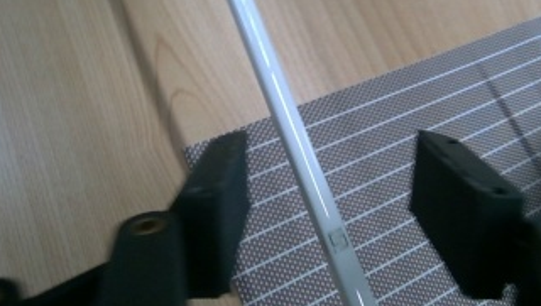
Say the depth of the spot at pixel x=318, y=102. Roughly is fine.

19 centimeters

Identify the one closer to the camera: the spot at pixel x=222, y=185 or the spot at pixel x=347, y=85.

the spot at pixel x=222, y=185

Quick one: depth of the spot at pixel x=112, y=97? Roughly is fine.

18 centimeters

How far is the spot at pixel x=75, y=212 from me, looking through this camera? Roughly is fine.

17 centimeters

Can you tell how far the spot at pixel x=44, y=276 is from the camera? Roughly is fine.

16 centimeters

